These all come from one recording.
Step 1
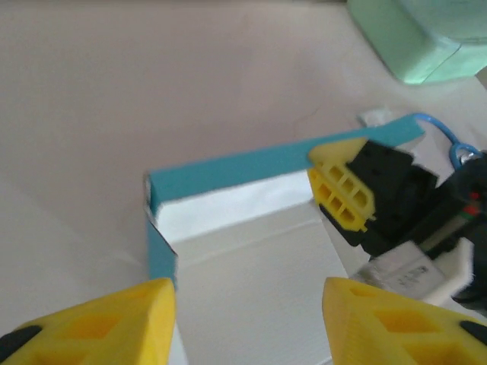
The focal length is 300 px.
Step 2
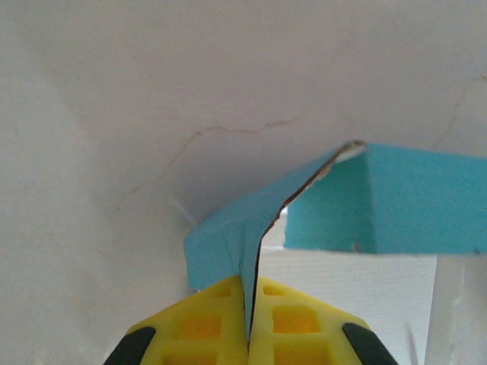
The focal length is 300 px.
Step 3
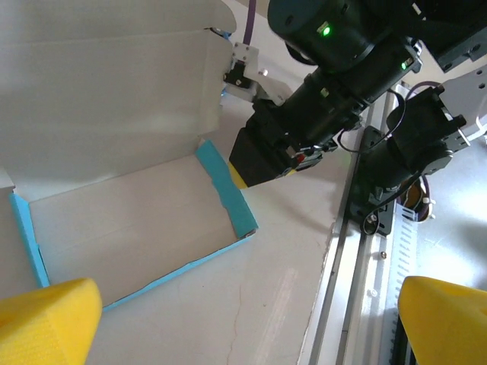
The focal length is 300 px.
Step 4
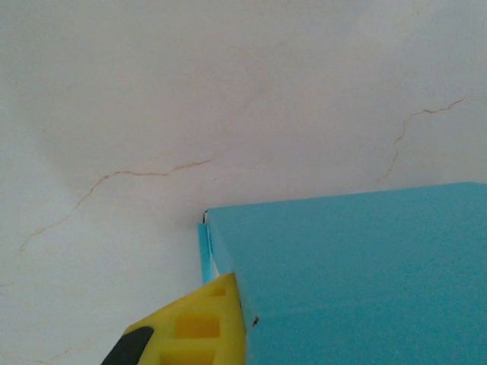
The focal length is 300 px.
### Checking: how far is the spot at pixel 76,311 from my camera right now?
0.177 metres, roughly.

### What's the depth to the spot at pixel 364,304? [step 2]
It's roughly 0.234 metres from the lens.

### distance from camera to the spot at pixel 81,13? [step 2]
The camera is 0.152 metres from the spot at pixel 81,13.

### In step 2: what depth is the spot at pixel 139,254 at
That's 0.172 metres.

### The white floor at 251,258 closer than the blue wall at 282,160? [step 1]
no

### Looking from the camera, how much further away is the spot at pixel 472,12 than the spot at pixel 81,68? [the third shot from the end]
Roughly 0.091 metres farther from the camera.

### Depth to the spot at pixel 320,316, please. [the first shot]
It's about 0.304 metres away.

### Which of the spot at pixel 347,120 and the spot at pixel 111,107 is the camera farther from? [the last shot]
My answer is the spot at pixel 347,120.

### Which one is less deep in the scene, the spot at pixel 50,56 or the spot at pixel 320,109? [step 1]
It's the spot at pixel 50,56.

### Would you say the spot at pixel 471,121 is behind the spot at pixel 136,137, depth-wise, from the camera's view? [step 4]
yes

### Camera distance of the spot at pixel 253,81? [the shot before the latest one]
It's 0.289 metres away.

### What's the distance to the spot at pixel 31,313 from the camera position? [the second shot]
The camera is 0.156 metres from the spot at pixel 31,313.

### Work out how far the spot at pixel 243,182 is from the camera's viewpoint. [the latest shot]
It's 0.209 metres away.

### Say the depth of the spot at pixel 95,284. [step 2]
Roughly 0.166 metres from the viewpoint.

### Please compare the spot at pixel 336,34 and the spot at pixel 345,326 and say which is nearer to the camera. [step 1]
It looks like the spot at pixel 345,326 is nearer.

